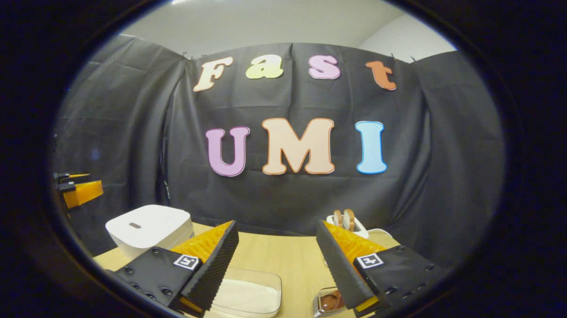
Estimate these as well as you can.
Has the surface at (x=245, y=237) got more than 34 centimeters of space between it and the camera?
Yes
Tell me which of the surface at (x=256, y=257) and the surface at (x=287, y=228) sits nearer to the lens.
The surface at (x=256, y=257)
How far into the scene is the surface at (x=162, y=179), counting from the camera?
81.2 centimeters
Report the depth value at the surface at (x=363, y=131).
69.4 centimeters
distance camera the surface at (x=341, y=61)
74.7 centimeters
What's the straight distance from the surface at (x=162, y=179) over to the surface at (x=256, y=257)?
86.9 centimeters
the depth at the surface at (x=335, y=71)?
74.9 centimeters
